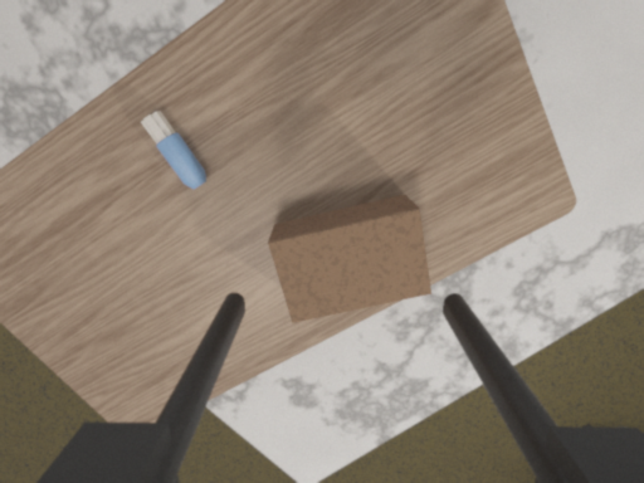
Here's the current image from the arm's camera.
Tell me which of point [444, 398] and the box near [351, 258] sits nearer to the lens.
The box near [351, 258].
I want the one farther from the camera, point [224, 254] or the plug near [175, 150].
Point [224, 254].
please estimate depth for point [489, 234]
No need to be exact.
About 25 cm.
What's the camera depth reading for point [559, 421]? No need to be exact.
About 115 cm.
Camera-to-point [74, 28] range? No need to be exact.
About 20 cm.
